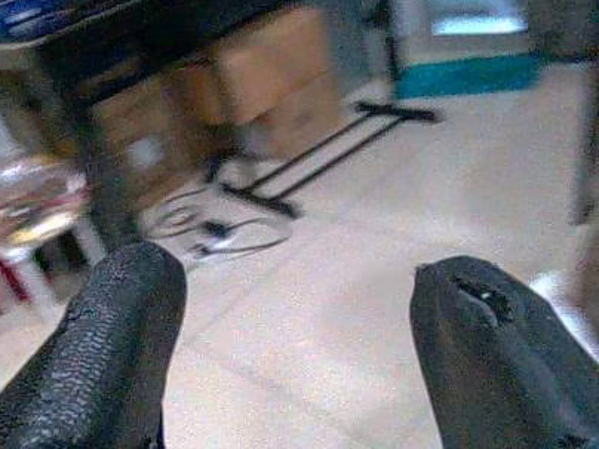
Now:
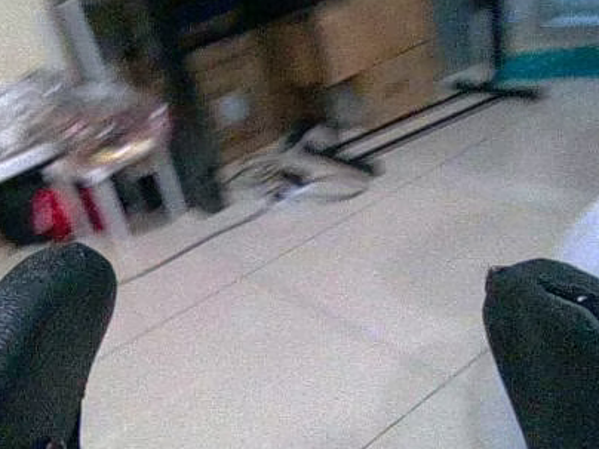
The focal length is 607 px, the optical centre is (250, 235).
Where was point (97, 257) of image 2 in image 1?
on the gripper
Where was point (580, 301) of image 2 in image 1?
on the gripper
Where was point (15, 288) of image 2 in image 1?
on the gripper
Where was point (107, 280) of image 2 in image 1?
on the gripper
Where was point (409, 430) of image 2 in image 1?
out of view
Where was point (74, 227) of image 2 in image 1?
out of view
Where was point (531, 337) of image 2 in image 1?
on the gripper
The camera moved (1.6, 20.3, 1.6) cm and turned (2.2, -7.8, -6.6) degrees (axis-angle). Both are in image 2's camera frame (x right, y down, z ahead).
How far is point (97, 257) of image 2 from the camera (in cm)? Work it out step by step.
Same point in image 1: it moves with the camera, so can't triangulate
Depth: about 10.2 cm
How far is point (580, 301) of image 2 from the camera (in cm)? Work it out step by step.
Same point in image 1: it moves with the camera, so can't triangulate
Depth: about 7.7 cm
